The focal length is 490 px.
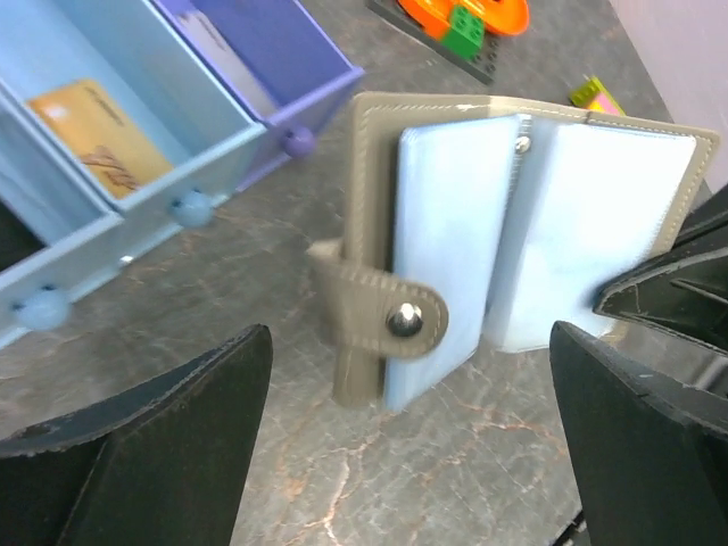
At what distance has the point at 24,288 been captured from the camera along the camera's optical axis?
19.0cm

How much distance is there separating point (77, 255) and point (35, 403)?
0.080 metres

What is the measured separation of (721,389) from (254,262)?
1.526ft

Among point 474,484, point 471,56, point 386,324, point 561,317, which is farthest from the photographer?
point 471,56

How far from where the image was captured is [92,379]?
24.3cm

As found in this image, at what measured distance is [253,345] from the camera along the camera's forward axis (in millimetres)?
134

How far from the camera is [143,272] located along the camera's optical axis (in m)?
0.267

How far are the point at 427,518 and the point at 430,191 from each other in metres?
0.222

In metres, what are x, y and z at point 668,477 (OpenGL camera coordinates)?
(0.049, -0.033, -0.074)

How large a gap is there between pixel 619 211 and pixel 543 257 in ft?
0.116

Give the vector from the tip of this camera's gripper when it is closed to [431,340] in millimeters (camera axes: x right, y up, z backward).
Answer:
(7, -2, -5)

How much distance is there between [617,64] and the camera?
22.40 inches

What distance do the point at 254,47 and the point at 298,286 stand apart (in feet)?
0.501

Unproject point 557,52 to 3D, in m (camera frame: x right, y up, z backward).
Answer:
(0.211, 0.240, -0.513)

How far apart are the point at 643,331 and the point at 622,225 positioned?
30.4 centimetres

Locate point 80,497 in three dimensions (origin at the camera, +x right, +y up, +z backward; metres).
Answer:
(-0.037, -0.029, -0.068)

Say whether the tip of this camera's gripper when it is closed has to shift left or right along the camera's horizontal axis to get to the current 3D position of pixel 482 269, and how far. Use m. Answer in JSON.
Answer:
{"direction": "right", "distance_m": 0.031}

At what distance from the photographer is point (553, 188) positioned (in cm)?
17.6

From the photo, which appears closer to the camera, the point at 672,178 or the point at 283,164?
the point at 672,178

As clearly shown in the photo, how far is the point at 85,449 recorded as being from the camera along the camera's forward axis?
69 millimetres

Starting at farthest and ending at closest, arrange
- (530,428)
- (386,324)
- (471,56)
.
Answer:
1. (471,56)
2. (530,428)
3. (386,324)

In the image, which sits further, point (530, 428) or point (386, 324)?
point (530, 428)

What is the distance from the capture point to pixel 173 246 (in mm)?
278

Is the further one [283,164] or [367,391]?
[283,164]

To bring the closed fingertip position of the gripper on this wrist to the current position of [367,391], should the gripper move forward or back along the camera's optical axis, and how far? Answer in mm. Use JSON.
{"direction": "forward", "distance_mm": 29}

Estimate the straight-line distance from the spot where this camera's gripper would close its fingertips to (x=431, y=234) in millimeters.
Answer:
35

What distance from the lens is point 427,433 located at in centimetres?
30.9
